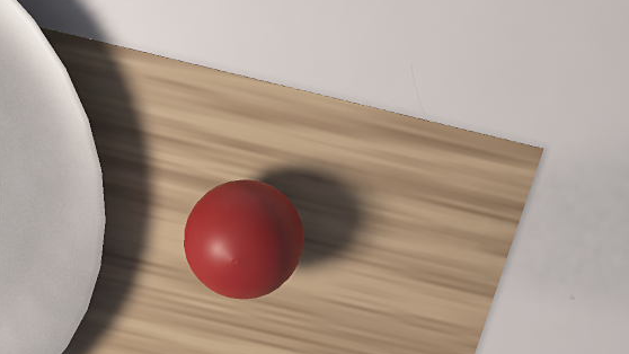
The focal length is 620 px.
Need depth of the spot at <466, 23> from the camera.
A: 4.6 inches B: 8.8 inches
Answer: B
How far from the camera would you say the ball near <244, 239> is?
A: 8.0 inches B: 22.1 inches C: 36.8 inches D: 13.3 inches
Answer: A
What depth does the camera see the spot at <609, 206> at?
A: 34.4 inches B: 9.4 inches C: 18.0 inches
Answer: B
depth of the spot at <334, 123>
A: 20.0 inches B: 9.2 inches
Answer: B
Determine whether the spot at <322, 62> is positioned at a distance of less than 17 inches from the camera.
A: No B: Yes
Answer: B
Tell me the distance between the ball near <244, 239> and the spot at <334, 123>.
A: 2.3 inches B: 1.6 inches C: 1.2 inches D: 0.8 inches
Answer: A
